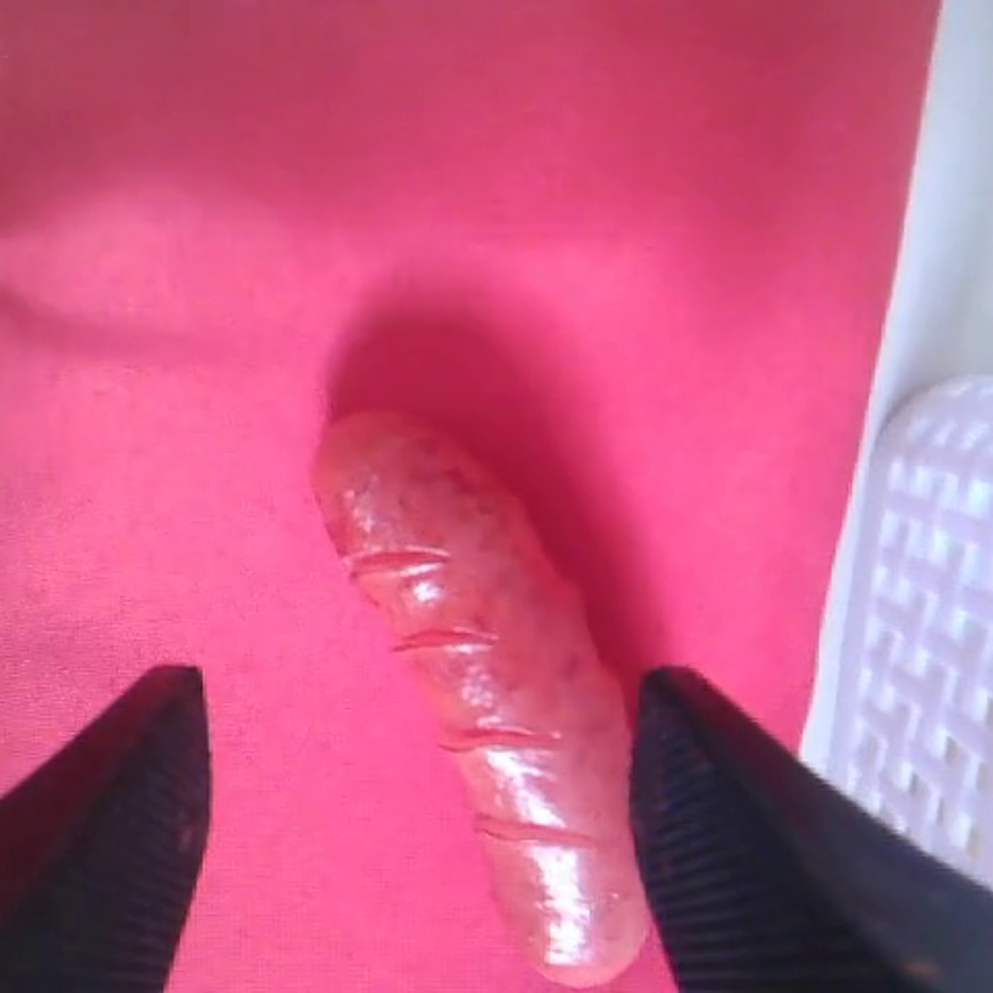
### right shift needed to reach the red cloth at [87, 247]?
No.

### Measured only along the gripper's pointing direction, how far away from the fingertips is the red cloth? (in centimeters)
5.1 centimetres.

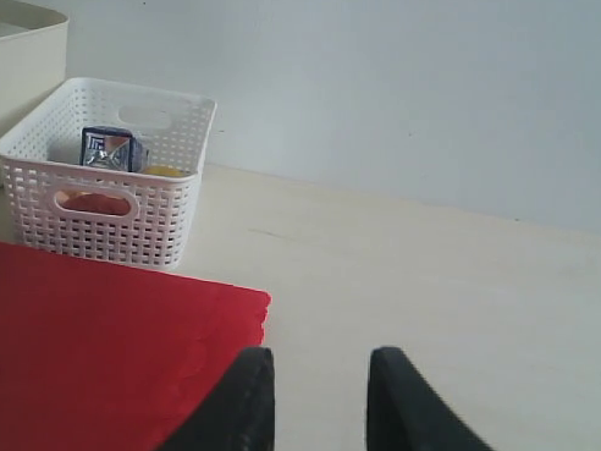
### right shift needed to reach the red cloth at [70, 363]?
No.

### Measured only along the gripper's pointing direction, how far away from the fingertips is the red cloth? (in centimeters)
22.3 centimetres.

